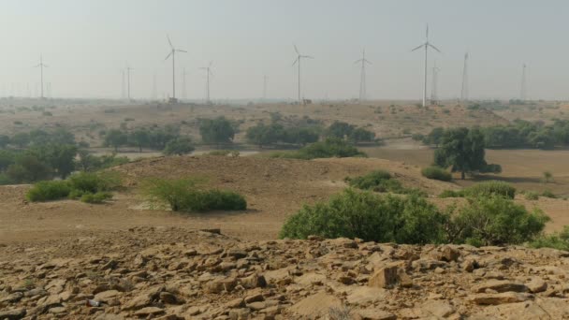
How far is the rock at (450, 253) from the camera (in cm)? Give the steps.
Edge pixels: (439, 253), (460, 253)
Physical span ≈ 32.6 cm
Span in pixels = 460 - 439 = 21 px
Focal length ≈ 530 px
Depth = focal length · physical span / span in pixels = 530 · 32.6 / 21 = 822.8 cm
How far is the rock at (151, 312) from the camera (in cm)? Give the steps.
Edge pixels: (134, 313), (164, 309)
Physical span ≈ 39.8 cm
Span in pixels = √((164 - 134)² + (313 - 309)²) = 30 px
Depth = focal length · physical span / span in pixels = 530 · 39.8 / 30 = 703.1 cm
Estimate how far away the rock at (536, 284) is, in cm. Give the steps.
Edge pixels: (526, 285), (547, 285)
Physical span ≈ 28.3 cm
Span in pixels = 547 - 526 = 21 px
Depth = focal length · physical span / span in pixels = 530 · 28.3 / 21 = 714.2 cm
